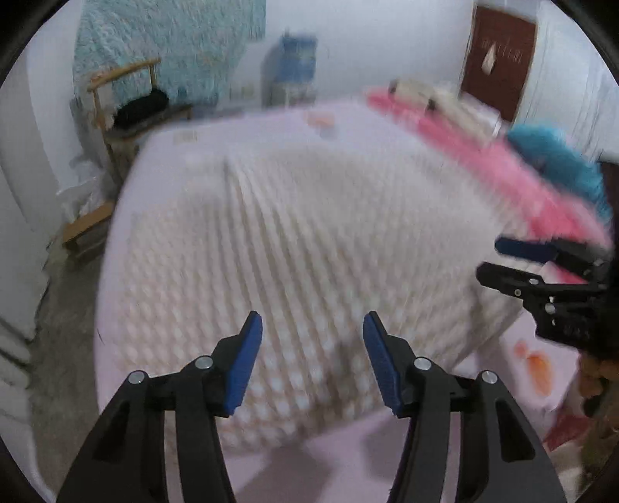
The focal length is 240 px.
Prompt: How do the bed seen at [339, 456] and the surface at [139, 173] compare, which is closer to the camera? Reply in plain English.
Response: Between the bed seen at [339, 456] and the surface at [139, 173], the one more in the foreground is the bed seen at [339, 456].

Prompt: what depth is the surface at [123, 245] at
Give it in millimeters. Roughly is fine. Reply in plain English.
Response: Looking through the camera, the surface at [123, 245] is about 217mm away.

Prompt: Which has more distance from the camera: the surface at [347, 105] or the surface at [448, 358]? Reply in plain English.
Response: Of the surface at [448, 358] and the surface at [347, 105], the one with the larger depth is the surface at [347, 105].

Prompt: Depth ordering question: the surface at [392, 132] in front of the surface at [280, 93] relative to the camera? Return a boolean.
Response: true

